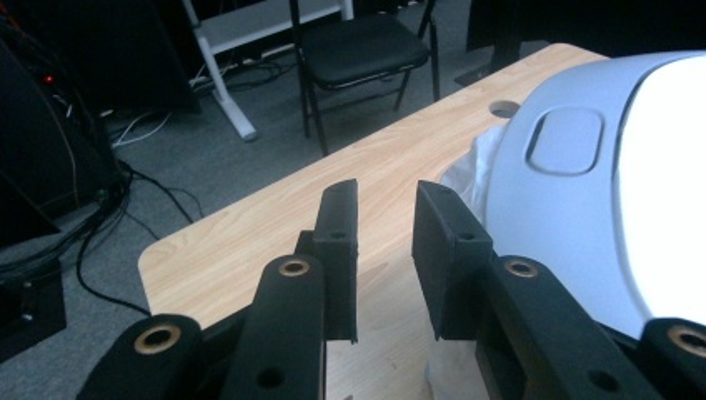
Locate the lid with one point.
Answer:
(675, 187)

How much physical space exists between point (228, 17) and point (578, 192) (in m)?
1.993

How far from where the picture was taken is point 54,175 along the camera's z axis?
44.85 inches

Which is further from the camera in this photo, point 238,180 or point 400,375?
point 238,180

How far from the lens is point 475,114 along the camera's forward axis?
0.558 m

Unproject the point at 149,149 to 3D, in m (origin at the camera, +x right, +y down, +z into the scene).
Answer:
(-0.939, -0.236, 1.654)

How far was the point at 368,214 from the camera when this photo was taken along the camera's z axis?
0.444 meters

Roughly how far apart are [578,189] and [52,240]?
1553 millimetres

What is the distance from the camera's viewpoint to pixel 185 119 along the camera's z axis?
70.57 inches

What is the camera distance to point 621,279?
0.096 meters

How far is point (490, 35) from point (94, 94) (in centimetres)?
179.9

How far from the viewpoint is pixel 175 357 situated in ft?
0.175

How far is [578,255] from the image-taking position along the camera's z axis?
10.2 centimetres

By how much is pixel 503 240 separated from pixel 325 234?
6.1 centimetres

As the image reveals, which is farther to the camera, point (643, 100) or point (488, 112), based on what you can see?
point (488, 112)

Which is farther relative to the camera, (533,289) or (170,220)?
(170,220)

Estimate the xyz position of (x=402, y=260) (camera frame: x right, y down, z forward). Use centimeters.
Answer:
(5.3, 6.5, 39.3)

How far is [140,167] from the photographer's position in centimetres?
157.2
